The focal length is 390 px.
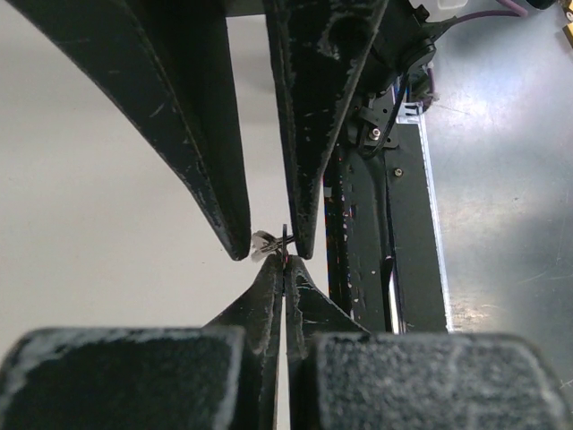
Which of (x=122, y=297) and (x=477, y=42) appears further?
(x=477, y=42)

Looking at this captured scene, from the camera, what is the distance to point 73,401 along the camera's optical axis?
0.101ft

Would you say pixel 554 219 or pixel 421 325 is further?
pixel 554 219

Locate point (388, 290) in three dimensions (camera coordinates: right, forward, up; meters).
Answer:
(0.115, 0.435, -0.086)

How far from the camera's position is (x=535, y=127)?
56.5 centimetres

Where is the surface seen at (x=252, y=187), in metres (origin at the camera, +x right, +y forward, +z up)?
(-0.038, 0.426, 0.030)

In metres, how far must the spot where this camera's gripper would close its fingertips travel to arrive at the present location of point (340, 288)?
0.295

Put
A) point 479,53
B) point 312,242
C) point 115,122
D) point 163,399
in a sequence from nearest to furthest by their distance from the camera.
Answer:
1. point 163,399
2. point 312,242
3. point 115,122
4. point 479,53

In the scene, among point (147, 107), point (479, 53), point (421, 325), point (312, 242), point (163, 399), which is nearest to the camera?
point (163, 399)

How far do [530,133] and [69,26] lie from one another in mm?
640

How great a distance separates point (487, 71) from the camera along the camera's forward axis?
1.862ft

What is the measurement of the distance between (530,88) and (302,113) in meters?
0.649

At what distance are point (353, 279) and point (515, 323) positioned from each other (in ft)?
0.730

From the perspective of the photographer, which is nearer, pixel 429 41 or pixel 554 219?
pixel 429 41

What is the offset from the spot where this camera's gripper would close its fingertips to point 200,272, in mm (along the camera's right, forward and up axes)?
(-86, 239, -40)

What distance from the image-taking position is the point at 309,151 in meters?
0.090

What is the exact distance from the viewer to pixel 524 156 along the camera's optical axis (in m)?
0.544

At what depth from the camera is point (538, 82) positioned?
1.940 feet

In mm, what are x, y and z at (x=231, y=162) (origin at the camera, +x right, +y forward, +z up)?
(-17, 121, 16)

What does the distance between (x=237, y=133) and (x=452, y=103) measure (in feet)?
1.603

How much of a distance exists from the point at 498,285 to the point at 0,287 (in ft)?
1.762

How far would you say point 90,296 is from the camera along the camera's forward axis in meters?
0.356

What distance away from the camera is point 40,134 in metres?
0.379

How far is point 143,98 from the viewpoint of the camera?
77 millimetres

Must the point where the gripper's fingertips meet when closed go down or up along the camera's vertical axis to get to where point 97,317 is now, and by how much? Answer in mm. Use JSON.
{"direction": "down", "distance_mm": 76}

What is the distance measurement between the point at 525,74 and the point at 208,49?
0.646 metres

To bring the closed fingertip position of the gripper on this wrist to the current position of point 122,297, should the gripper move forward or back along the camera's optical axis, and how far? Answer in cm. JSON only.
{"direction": "forward", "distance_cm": 21.4}
